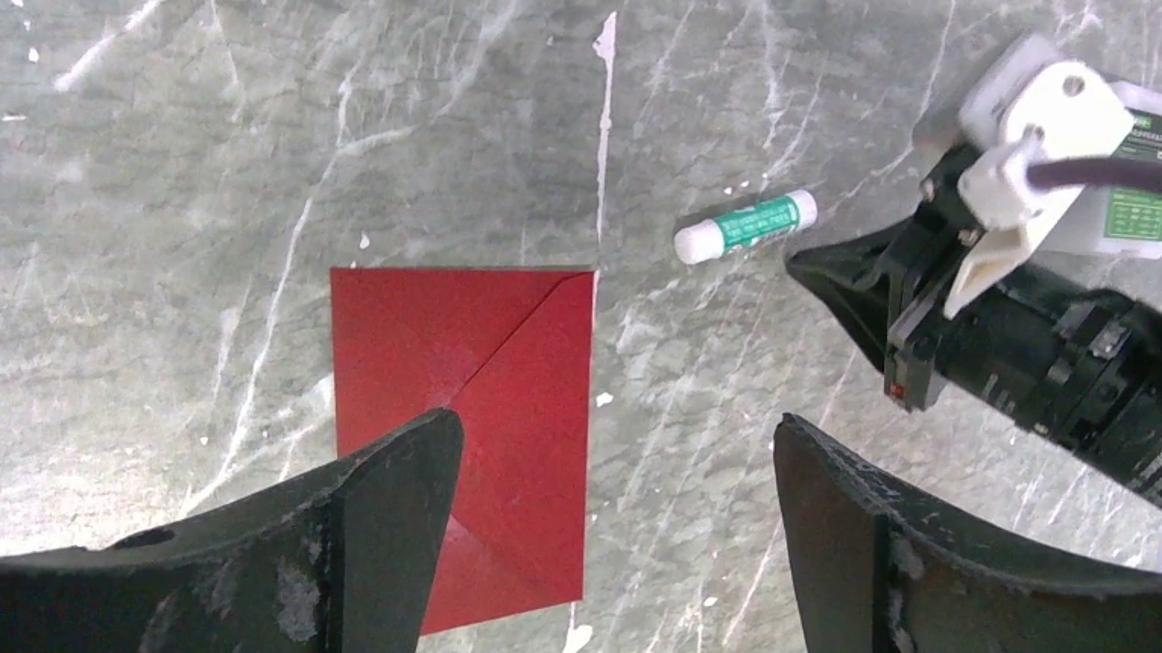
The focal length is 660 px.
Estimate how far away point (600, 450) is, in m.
0.324
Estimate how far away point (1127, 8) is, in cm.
45.6
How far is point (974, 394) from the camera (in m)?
0.255
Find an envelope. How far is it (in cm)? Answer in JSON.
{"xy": [486, 372], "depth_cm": 28.9}
